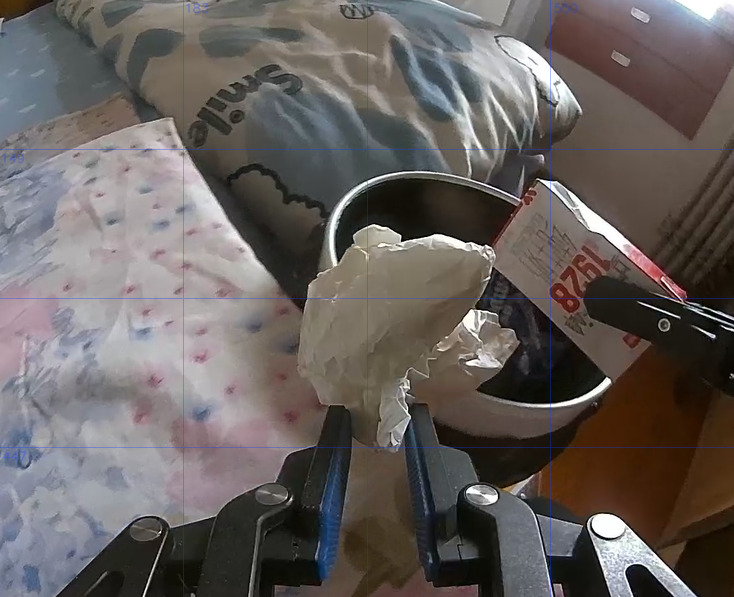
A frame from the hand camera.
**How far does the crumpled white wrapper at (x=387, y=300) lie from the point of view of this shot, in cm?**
10.3 cm or so.

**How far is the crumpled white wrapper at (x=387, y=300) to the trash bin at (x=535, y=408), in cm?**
That's roughly 11.2 cm.

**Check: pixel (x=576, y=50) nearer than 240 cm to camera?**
Yes.

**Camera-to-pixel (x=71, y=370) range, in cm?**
Around 17.1 cm.

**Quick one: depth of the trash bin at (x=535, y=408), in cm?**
17.4 cm from the camera.

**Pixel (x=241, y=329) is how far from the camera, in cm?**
About 20.8 cm.

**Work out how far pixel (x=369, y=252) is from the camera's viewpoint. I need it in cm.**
10.9 cm from the camera.

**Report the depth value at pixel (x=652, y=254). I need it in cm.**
Roughly 119.3 cm from the viewpoint.

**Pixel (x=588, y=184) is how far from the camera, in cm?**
Maybe 141.0 cm.

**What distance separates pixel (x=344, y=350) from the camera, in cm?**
It's 10.6 cm away.

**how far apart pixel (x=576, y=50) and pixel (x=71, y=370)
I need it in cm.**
My estimate is 167.1 cm.

